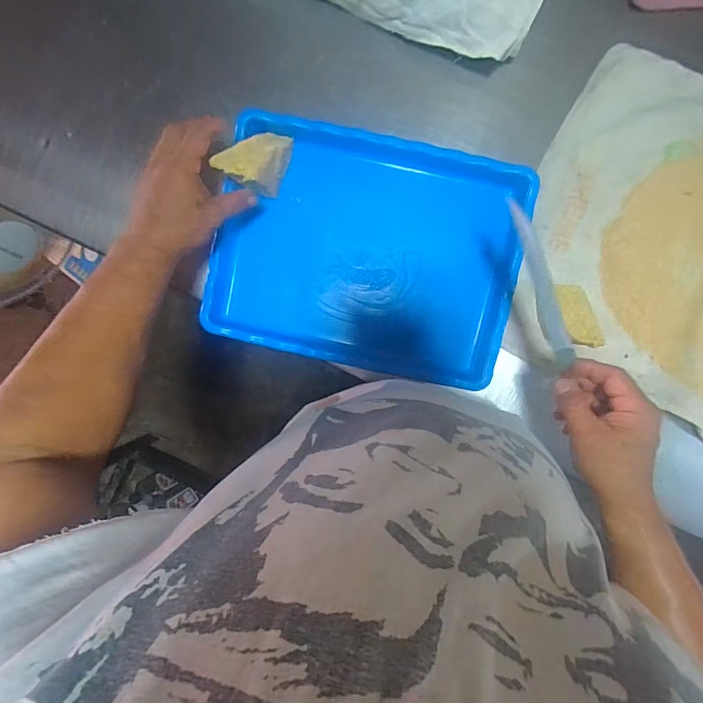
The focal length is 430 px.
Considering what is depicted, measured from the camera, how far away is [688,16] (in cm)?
54.4

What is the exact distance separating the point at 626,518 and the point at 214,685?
373mm

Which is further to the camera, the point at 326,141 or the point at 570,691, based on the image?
the point at 326,141

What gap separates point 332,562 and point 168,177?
0.39 metres

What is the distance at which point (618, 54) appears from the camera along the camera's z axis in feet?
1.77

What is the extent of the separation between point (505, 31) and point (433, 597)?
0.57 metres

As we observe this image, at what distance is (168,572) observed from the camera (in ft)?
0.62

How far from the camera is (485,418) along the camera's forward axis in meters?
0.38

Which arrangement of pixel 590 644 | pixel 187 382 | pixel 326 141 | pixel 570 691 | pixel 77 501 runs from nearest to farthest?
pixel 570 691, pixel 590 644, pixel 77 501, pixel 326 141, pixel 187 382

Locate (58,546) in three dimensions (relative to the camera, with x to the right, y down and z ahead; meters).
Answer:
(-0.138, 0.091, 0.202)

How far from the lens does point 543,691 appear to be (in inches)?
7.05

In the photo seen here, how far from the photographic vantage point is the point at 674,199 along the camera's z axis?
555mm

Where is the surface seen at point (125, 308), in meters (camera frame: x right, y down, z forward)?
(-0.206, -0.039, 0.393)

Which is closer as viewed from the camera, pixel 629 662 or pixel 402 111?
pixel 629 662

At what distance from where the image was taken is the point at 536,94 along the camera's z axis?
55.3cm

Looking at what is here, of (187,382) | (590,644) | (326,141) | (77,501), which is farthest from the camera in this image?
(187,382)

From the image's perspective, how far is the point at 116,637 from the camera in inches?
6.29

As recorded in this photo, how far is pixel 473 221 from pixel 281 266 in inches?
10.08

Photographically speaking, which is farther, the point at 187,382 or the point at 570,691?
the point at 187,382

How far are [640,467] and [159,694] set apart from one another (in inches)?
15.82

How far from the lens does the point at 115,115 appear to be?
57.1 cm

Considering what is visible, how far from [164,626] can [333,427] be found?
7.77 inches

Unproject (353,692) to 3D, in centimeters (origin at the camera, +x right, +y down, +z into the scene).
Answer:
(0.1, 11.9, 15.1)
